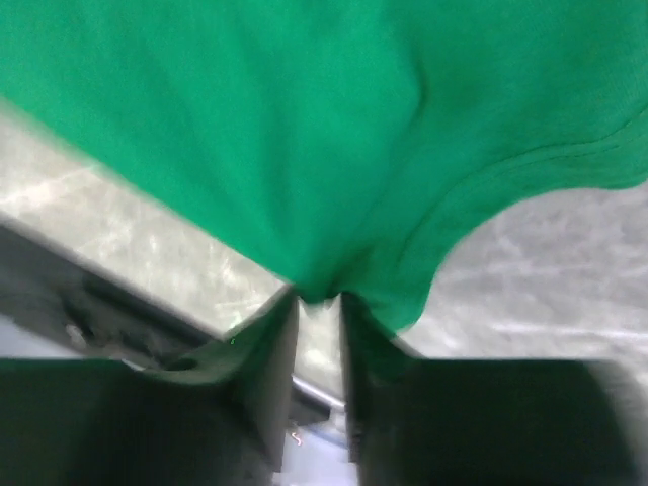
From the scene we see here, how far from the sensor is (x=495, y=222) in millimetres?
149

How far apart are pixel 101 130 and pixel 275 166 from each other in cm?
6.7

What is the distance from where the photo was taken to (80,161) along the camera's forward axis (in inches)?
6.32

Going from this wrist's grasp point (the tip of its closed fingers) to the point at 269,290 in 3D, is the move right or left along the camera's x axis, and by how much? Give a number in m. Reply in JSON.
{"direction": "left", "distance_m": 0.027}

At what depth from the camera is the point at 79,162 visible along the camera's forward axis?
16.1 centimetres

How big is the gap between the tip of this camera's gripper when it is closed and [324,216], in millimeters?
29

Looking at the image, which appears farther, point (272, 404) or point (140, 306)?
point (140, 306)

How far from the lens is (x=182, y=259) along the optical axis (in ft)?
0.651

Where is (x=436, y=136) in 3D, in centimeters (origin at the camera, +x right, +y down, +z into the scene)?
(3.4, -3.4, 12.7)

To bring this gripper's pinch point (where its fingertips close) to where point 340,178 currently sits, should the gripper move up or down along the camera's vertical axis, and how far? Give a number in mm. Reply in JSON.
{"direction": "up", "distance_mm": 41}

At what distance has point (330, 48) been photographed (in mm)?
113

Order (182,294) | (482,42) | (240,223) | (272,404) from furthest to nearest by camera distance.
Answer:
(182,294) > (240,223) > (482,42) > (272,404)

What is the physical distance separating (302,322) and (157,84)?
0.463 feet

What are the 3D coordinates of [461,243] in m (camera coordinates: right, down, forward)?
(0.052, 0.001, 0.160)

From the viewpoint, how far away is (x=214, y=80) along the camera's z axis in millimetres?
126

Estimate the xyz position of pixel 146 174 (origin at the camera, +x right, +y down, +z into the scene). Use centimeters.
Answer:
(-7.5, -2.7, 16.0)

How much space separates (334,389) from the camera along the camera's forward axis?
0.927 ft

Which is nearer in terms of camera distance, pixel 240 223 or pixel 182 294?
pixel 240 223

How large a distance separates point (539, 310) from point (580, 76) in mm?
111

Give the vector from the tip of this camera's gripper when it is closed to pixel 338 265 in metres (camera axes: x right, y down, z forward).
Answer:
(0.008, -0.009, 0.008)

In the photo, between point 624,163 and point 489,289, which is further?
point 489,289

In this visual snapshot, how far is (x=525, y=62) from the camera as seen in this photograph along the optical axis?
0.351ft

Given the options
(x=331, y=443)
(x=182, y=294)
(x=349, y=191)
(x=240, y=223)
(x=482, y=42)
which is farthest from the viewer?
(x=331, y=443)

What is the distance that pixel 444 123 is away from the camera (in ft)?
0.406

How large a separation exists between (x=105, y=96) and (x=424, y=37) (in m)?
0.107

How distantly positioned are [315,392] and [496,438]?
0.281 meters
